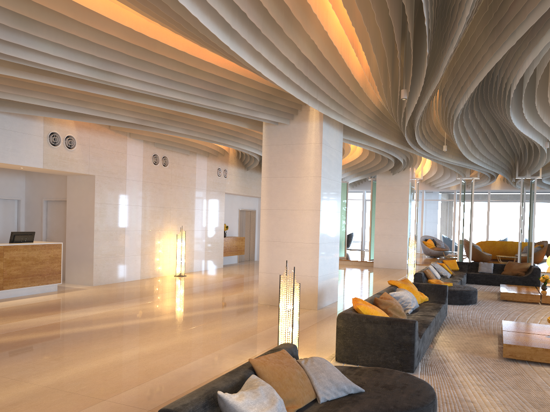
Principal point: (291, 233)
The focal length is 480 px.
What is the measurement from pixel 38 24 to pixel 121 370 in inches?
157

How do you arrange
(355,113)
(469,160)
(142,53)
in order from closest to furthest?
(142,53) → (355,113) → (469,160)

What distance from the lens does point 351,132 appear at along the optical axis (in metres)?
10.5

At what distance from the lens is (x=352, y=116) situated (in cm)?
897

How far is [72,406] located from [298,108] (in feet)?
21.3

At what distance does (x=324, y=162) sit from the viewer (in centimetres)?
901

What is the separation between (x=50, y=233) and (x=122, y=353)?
7763 mm

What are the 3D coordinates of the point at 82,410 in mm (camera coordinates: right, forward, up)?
(-1758, 4005, -1492)

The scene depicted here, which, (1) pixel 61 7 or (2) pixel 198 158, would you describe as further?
(2) pixel 198 158

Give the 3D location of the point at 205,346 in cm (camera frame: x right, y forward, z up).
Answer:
(-111, 616, -146)

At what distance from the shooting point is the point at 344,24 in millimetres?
5820

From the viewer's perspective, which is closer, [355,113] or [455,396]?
[455,396]

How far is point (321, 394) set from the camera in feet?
11.6

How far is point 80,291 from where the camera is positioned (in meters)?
10.4

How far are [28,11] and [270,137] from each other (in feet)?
15.9

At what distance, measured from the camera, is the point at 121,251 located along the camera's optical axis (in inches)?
472

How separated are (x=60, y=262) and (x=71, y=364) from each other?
227 inches

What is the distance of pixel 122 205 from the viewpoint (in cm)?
1194

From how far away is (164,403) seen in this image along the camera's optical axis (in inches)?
166

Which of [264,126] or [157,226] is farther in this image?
[157,226]

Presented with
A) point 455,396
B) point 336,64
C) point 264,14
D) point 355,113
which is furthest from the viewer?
point 355,113

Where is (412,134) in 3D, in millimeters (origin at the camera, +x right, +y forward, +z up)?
(2838, 11149, 2309)

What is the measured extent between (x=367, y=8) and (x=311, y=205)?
163 inches
